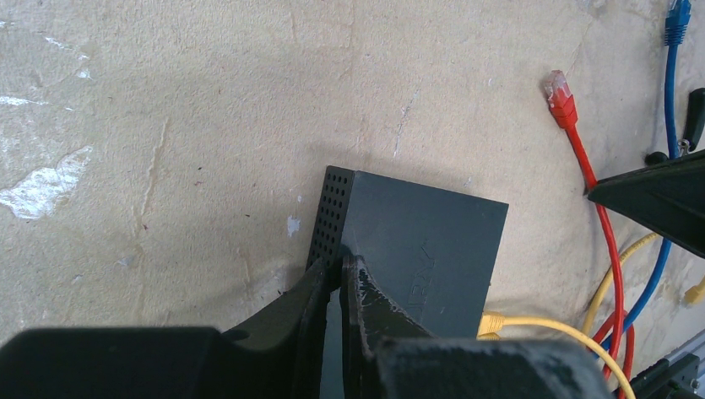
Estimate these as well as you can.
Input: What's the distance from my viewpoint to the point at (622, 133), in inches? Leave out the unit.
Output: 11.4
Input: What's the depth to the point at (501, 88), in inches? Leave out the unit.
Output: 8.4
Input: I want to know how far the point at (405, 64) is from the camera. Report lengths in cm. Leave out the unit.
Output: 17.7
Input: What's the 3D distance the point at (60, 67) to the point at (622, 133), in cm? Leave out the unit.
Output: 36.0
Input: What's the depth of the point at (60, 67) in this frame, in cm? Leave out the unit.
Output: 11.4
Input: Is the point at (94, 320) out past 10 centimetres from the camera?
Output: Yes
